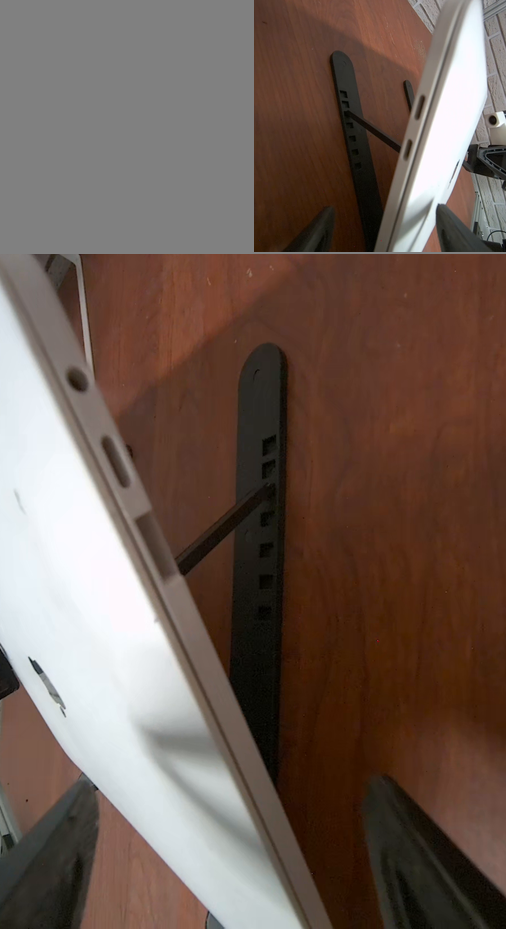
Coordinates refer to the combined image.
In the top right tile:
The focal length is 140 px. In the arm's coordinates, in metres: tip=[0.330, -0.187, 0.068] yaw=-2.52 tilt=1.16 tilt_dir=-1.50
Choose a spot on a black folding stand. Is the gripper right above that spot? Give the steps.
Black folding stand: pixel (354, 122)
Where the gripper would land: (386, 209)
Gap right in the picture: about 0.003 m
Gap up in the picture: about 0.079 m
Picture right, in the arm's axes = (cos(yaw), sin(yaw)) = (cos(-2.52), sin(-2.52)) = (-0.813, -0.582)
Picture up, in the arm's axes = (-sin(yaw), cos(yaw)) = (0.582, -0.813)
Move = gap right * picture right + gap up * picture up = 0.003 * (-0.813, -0.582) + 0.079 * (0.582, -0.813) = (0.044, -0.066) m
Goal = tip + move = (0.330, -0.187) + (0.044, -0.066) = (0.374, -0.253) m
Distance to move = sqrt(0.044^2 + (-0.066)^2) = 0.079 m
Lined up (within 0.02 m)? 0.079 >= 0.02, so no
